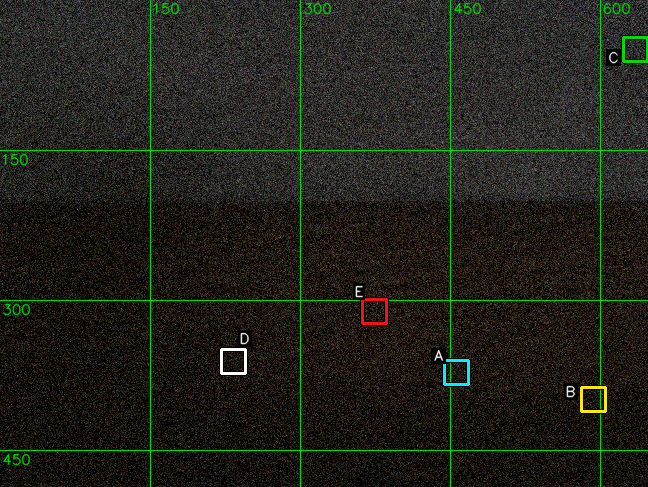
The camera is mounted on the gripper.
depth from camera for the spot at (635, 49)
Around 23.2cm

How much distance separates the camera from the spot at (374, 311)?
Around 24.7cm

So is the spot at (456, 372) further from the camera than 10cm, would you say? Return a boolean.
True

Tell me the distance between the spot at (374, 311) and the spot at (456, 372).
Around 3.4cm

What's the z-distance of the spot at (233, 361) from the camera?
Around 22.9cm

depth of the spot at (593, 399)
Around 23.8cm

